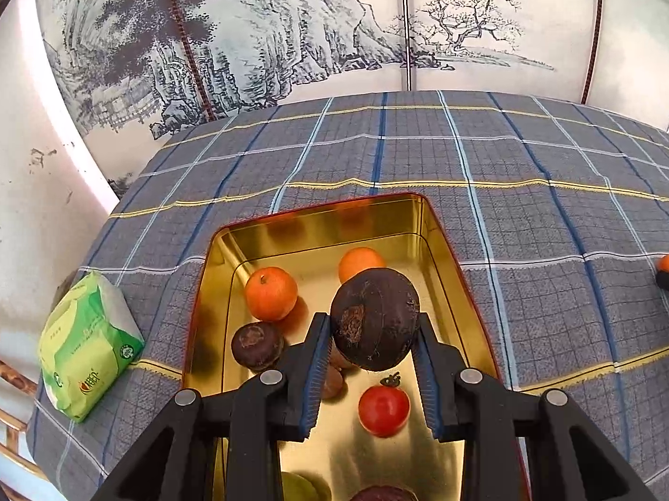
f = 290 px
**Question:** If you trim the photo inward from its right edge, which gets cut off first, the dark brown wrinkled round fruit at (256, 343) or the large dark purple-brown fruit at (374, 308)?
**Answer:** The large dark purple-brown fruit.

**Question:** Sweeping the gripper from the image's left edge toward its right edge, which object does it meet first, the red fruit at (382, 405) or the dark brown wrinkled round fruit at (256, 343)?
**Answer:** The dark brown wrinkled round fruit.

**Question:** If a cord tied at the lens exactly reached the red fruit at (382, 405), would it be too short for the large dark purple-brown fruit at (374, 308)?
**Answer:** No.

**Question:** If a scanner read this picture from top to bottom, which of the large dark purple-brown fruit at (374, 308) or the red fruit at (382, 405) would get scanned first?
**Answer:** The large dark purple-brown fruit.

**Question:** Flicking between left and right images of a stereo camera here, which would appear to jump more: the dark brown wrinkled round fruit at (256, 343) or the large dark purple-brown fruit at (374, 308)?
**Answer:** The large dark purple-brown fruit.

